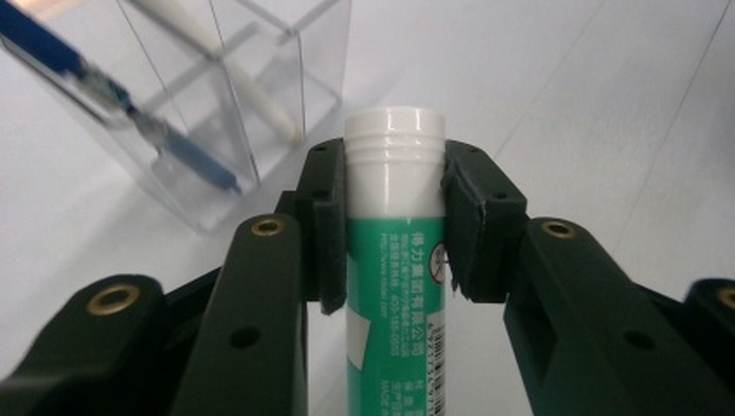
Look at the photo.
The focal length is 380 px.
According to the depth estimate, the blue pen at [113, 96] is 146 mm from the camera.
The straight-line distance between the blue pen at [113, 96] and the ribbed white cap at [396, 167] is 123 mm.
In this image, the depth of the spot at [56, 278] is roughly 190 mm.
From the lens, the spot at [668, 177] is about 260 mm away.
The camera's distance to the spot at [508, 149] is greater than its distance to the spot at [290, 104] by 58 mm.
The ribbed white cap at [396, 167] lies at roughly 95 mm from the camera.
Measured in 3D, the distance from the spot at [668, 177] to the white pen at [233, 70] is 287 mm.
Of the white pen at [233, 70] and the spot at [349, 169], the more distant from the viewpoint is the white pen at [233, 70].
